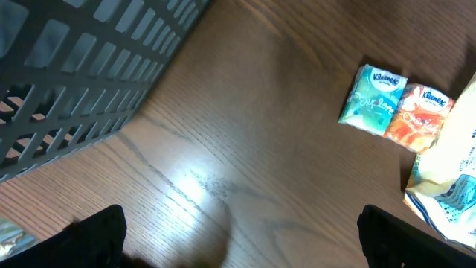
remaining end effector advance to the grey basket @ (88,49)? About 0.089m.
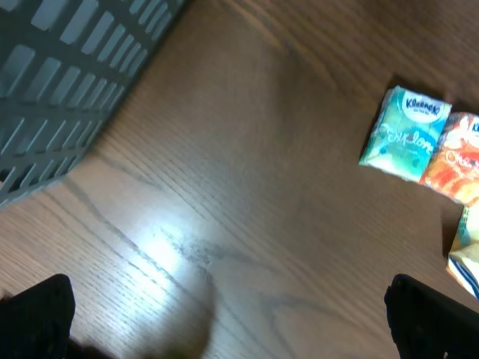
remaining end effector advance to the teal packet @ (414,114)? About 0.208m.
